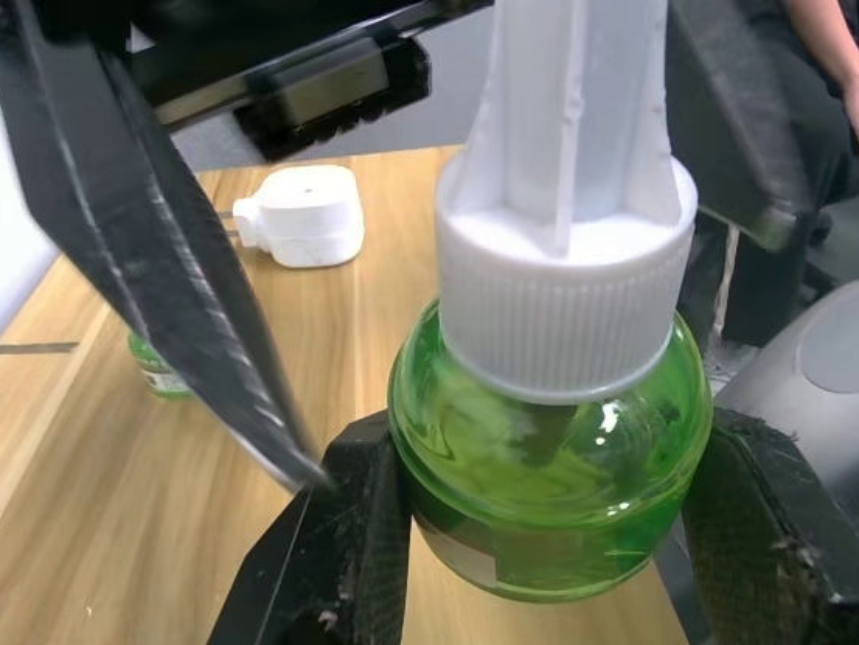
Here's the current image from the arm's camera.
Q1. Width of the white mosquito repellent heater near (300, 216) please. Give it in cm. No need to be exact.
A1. ~8 cm

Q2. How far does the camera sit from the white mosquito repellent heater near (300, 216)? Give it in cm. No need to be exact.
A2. ~36 cm

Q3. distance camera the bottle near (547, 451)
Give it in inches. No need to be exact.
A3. ~3 in

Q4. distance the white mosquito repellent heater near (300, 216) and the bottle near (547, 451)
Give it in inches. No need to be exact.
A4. ~13 in

